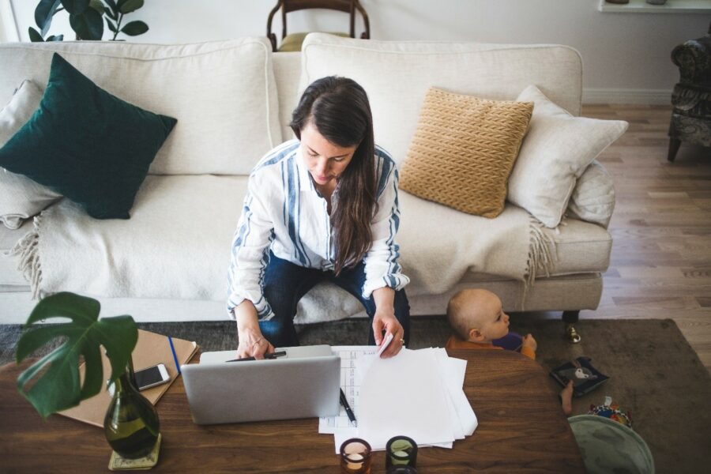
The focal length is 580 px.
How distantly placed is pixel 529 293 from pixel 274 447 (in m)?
1.07

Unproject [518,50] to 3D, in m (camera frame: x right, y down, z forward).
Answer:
(0.56, -0.65, 2.01)

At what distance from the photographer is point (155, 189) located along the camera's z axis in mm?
1928

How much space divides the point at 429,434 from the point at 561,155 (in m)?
1.03

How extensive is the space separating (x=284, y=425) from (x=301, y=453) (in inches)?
2.9

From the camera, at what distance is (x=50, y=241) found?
1.69 m

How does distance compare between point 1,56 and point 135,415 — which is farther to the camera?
point 1,56

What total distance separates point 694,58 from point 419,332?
6.65ft

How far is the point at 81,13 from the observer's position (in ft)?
8.32

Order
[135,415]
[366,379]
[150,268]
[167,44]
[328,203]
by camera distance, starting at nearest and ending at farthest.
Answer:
1. [135,415]
2. [366,379]
3. [328,203]
4. [150,268]
5. [167,44]

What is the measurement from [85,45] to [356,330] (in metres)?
1.32

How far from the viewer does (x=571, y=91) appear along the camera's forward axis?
2016 millimetres

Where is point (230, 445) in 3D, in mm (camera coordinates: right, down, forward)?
(-229, 382, 1063)

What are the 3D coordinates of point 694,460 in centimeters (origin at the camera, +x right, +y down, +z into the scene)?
(90, 59, 153)

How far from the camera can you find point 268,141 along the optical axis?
6.61 ft

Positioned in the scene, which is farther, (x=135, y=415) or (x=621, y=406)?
(x=621, y=406)

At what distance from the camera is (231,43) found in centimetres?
199

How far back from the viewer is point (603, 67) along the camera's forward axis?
371 centimetres

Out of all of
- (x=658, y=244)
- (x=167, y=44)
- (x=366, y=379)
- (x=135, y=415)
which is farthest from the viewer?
(x=658, y=244)

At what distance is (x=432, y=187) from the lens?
1.86 m

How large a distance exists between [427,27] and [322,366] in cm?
296

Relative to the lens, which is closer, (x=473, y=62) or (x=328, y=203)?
(x=328, y=203)

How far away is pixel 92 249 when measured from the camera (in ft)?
5.55
